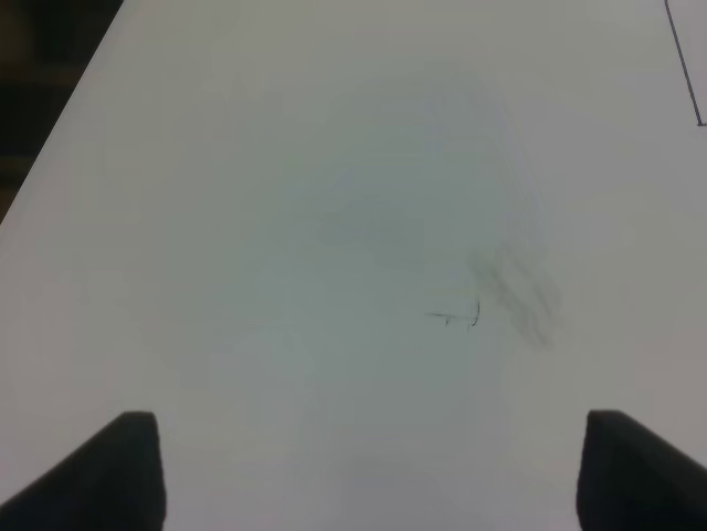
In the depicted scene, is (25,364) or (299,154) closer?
(25,364)

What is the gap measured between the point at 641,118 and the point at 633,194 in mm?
70

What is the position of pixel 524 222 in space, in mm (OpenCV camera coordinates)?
(109, -25, 428)

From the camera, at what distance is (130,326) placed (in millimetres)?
395

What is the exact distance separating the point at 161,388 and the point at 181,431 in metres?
0.03

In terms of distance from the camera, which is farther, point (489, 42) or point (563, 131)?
point (489, 42)

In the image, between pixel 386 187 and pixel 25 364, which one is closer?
pixel 25 364

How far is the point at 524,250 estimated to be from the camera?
0.42 m

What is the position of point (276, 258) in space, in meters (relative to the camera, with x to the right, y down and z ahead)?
(-0.047, -0.002, 0.419)

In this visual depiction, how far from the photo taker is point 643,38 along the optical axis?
52.2 centimetres

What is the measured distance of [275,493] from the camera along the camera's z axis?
1.111 feet

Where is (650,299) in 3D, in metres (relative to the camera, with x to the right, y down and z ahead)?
(0.173, 0.022, 0.394)

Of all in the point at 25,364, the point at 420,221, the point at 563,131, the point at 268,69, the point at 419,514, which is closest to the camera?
the point at 419,514

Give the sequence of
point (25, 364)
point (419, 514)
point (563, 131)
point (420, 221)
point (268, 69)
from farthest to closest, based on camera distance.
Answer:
point (268, 69) → point (563, 131) → point (420, 221) → point (25, 364) → point (419, 514)

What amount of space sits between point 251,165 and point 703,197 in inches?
11.66

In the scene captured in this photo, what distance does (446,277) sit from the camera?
1.335 ft

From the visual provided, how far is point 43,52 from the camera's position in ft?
3.40

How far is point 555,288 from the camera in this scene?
0.40 metres

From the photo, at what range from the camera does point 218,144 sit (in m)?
0.47

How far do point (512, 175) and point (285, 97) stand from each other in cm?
17.6

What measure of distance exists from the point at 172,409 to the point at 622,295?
264 mm

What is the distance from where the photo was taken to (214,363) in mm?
380

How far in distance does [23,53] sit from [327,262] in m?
0.86
